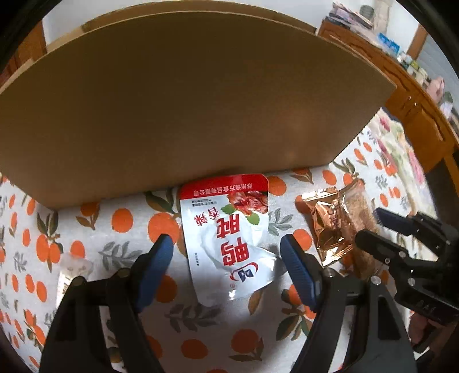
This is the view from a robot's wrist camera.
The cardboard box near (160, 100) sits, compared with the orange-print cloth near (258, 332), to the left in the photo.
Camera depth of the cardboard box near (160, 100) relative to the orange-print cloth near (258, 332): closer.
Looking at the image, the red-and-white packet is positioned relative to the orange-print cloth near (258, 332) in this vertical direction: up.
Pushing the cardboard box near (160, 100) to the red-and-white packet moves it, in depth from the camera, farther
